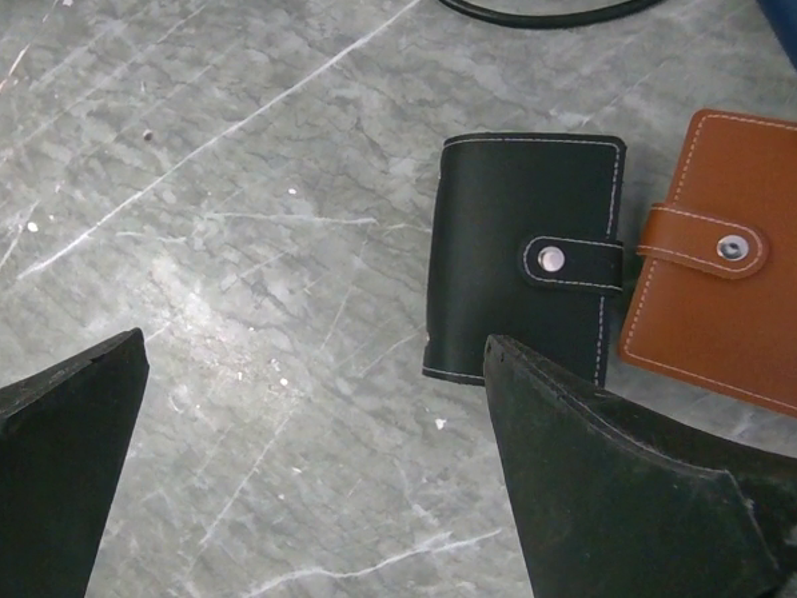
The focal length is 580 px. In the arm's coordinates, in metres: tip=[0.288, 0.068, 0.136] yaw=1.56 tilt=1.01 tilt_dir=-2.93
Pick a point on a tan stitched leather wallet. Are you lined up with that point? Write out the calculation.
Tan stitched leather wallet: at (765, 238)
Going straight down, the gripper lands at: (416, 342)
Gap right in the picture: about 0.135 m
Gap up in the picture: about 0.038 m
Picture right, in the arm's axes = (cos(yaw), sin(yaw)) = (cos(1.56), sin(1.56)) = (0.011, 1.000)
Picture up, in the arm's axes = (-sin(yaw), cos(yaw)) = (-1.000, 0.011)
Move = gap right * picture right + gap up * picture up = 0.135 * (0.011, 1.000) + 0.038 * (-1.000, 0.011) = (-0.037, 0.135) m
New position = tip + move = (0.288, 0.068) + (-0.037, 0.135) = (0.251, 0.203) m
Length of the move = sqrt((-0.037)^2 + 0.135^2) = 0.140 m
Lined up (within 0.02 m)? 0.140 >= 0.02, so no
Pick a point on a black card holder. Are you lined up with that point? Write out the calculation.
Black card holder: at (525, 254)
Going straight down, the gripper lands at: (416, 342)
Gap right in the picture: about 0.051 m
Gap up in the picture: about 0.035 m
Picture right, in the arm's axes = (cos(yaw), sin(yaw)) = (cos(1.56), sin(1.56)) = (0.011, 1.000)
Picture up, in the arm's axes = (-sin(yaw), cos(yaw)) = (-1.000, 0.011)
Move = gap right * picture right + gap up * picture up = 0.051 * (0.011, 1.000) + 0.035 * (-1.000, 0.011) = (-0.034, 0.051) m
New position = tip + move = (0.288, 0.068) + (-0.034, 0.051) = (0.254, 0.119) m
Length of the move = sqrt((-0.034)^2 + 0.051^2) = 0.061 m
Lined up (within 0.02 m)? 0.061 >= 0.02, so no
